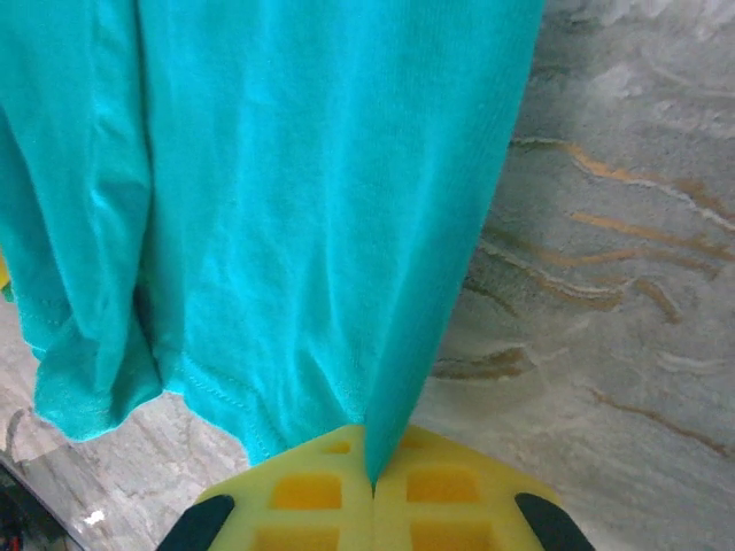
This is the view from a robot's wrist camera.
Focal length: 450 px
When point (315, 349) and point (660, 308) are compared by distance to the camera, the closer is point (660, 308).
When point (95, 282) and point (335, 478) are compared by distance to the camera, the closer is point (335, 478).
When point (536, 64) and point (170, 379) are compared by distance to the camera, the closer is point (536, 64).
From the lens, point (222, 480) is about 164 mm away.
